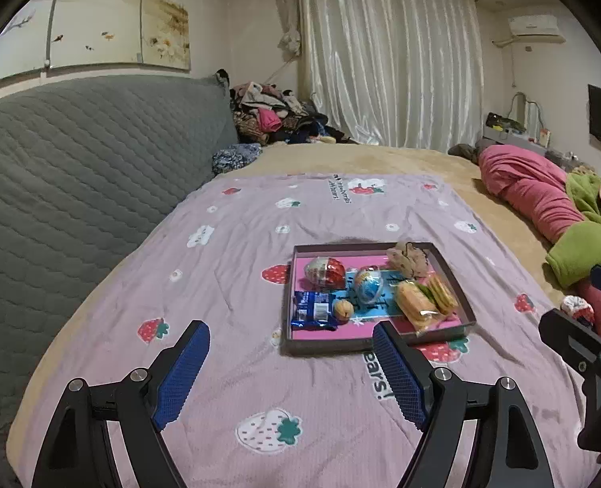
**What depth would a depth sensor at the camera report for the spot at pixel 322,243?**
The spot at pixel 322,243 sits about 0.505 m away.

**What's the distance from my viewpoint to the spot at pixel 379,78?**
Approximately 2.035 m.

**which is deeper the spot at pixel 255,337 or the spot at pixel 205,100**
That's the spot at pixel 205,100.

